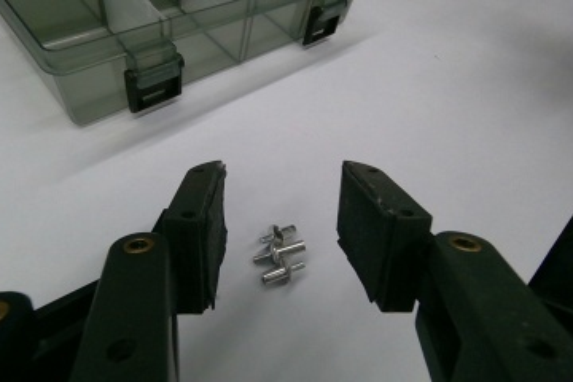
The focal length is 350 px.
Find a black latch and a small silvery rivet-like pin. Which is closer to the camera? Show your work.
Black latch: pixel (155, 85), depth ≈ 16.0 cm
Small silvery rivet-like pin: pixel (279, 274), depth ≈ 13.5 cm
Compare the depths: 13.5 < 16.0
Closer to the camera: small silvery rivet-like pin
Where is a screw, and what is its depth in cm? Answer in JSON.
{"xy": [279, 234], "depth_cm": 14.2}
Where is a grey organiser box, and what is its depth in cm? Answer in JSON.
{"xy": [118, 51], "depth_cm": 13.7}
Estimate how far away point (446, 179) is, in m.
0.183
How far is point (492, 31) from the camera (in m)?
0.280
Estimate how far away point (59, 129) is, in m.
0.158
